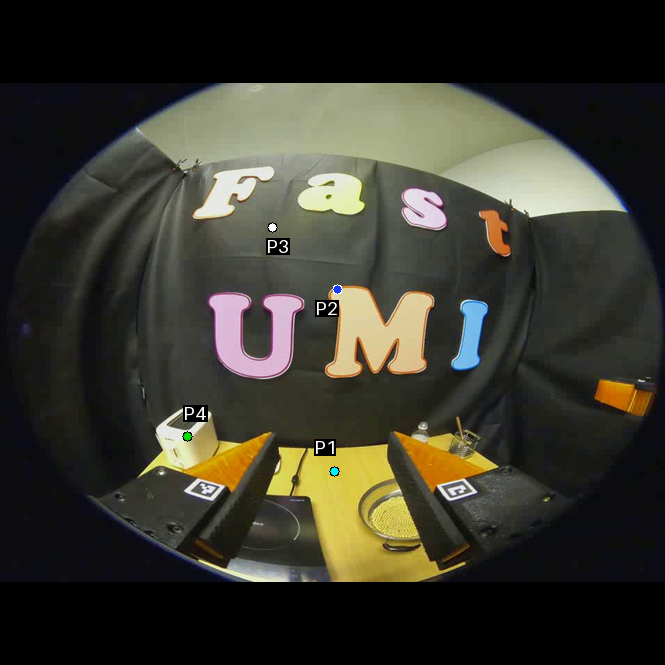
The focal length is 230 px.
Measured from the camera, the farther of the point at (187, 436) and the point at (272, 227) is the point at (272, 227).
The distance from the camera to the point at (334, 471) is 0.57 metres.
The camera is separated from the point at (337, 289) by 0.65 metres.
